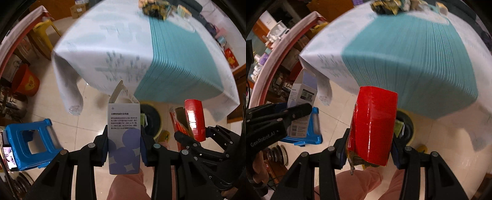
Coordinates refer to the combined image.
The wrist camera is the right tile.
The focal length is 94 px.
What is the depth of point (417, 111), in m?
0.20
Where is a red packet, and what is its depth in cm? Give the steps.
Location: (373, 124)
Edge pixels: (350, 125), (393, 134)
Apparent size = sqrt((393 - 350)^2 + (134 - 125)^2) = 44 px
True size: about 4.5 cm
Distance from the camera = focal length * true size / apparent size = 94 * 4.5 / 44 = 9.6 cm
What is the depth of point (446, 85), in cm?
8.8
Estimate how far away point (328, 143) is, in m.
0.80
